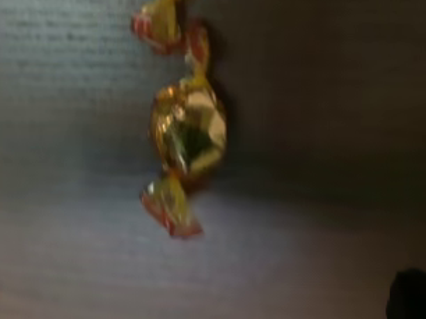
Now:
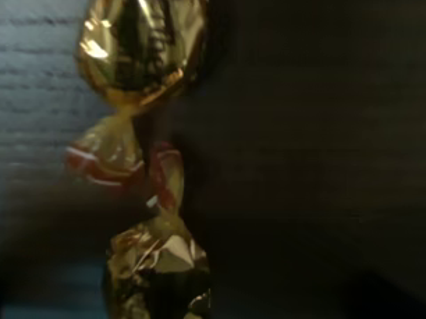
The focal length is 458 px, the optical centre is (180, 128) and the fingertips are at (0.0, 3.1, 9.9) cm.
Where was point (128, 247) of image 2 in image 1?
[168, 97]
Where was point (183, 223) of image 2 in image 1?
[207, 81]
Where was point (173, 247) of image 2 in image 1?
[200, 96]
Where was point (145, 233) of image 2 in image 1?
[180, 85]
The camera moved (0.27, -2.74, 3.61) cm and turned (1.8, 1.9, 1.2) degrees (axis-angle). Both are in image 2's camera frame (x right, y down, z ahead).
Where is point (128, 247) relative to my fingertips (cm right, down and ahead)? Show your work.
In image 1: (168, 97)
Lens distortion: small
With the camera's turn undone = (168, 97) rotated by (-1.8, -1.9, -1.2) degrees = (152, 112)
Shift in y = 112 - 247 = -135 px
Pixels from centre = 112 - 128 = -16 px
Depth = (focal length * move down - pixels from centre * move ahead) / shift = (458 * (-2.74) - (-16) * 3.61) / (-135) = (-1254.92 - (-57.76)) / (-135) = -1197.16 / (-135) = 8.9 cm
Right of the camera = (x - centre x) * depth / focal length = (128 - 180) * 8.9 / 458 = -1.0 cm
Down from the camera = (y - centre y) * depth / focal length = (247 - 128) * 8.9 / 458 = 2.3 cm
From the fingertips = (right, down, depth) - fingertips = (-1.0, 2.3, 8.9) - (0.0, 3.1, 9.9) = (-1.0, -0.8, -1.0) cm
Is that point where the fingertips would close? maybe
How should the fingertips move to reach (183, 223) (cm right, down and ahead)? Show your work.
In image 1: (207, 81)
Lens distortion: small
With the camera's turn undone = (207, 81) rotated by (-1.8, -1.9, -1.2) degrees = (191, 95)
Shift in y = 95 - 223 = -128 px
Pixels from centre = 95 - 128 = -33 px
Depth = (focal length * move down - pixels from centre * move ahead) / shift = (458 * (-2.74) - (-33) * 3.61) / (-128) = (-1254.92 - (-119.13)) / (-128) = -1135.79 / (-128) = 8.9 cm
Right of the camera = (x - centre x) * depth / focal length = (183 - 180) * 8.9 / 458 = 0.1 cm
Down from the camera = (y - centre y) * depth / focal length = (223 - 128) * 8.9 / 458 = 1.8 cm
From the fingertips = (right, down, depth) - fingertips = (0.1, 1.8, 8.9) - (0.0, 3.1, 9.9) = (0.1, -1.3, -1.0) cm
Is that point where the fingertips would close? maybe
